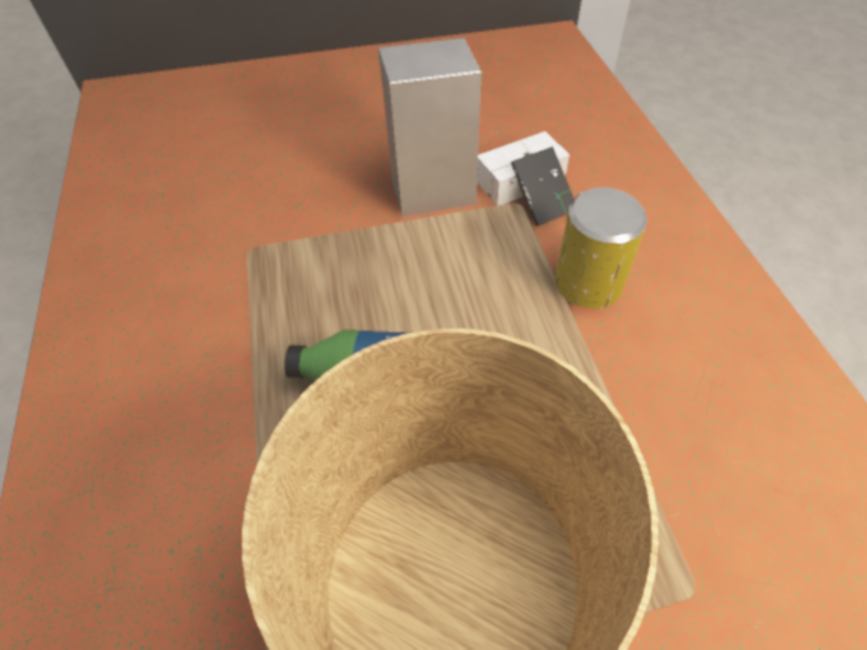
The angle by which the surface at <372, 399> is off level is 88°.
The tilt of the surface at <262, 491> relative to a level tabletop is 88°.
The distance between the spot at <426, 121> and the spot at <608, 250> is 22.9 centimeters.
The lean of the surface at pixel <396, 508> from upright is 90°.
